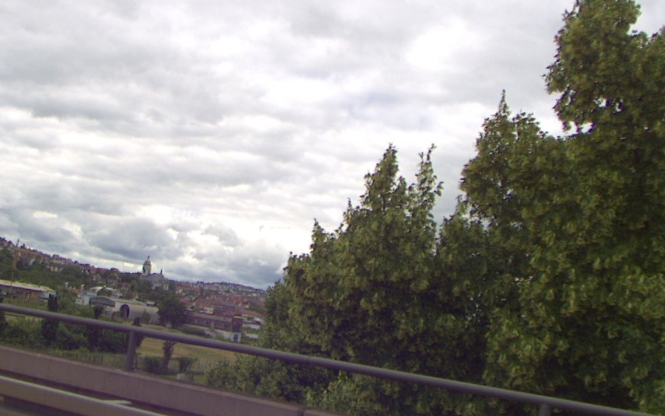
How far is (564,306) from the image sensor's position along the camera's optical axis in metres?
7.83

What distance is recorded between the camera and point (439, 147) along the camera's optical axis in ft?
29.7

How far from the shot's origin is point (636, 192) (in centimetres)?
840

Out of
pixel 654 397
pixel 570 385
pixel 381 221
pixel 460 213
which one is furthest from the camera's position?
pixel 460 213

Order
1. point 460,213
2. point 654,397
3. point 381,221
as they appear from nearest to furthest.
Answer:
point 654,397 < point 381,221 < point 460,213

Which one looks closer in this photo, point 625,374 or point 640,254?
point 625,374

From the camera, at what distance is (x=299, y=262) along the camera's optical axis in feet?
29.5

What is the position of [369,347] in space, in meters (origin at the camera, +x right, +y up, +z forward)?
(0.43, -1.61, 9.06)

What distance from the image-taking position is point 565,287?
794 cm

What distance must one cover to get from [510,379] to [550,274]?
42.5 inches

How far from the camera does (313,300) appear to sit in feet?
29.9

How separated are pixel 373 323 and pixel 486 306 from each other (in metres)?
1.39

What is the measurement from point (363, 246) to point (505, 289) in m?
1.61

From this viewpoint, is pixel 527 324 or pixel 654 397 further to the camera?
pixel 527 324

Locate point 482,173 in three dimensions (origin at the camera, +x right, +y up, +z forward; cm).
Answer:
(161, 34, 883)

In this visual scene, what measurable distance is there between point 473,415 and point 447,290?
145 centimetres

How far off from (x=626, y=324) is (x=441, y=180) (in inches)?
97.7

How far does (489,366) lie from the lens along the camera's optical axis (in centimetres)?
838

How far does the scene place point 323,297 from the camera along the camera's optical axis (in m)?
8.74

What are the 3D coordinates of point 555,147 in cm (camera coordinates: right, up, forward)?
(225, 56, 843)

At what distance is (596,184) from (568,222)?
0.52 m

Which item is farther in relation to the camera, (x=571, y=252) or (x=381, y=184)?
(x=381, y=184)

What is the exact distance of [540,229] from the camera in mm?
8267
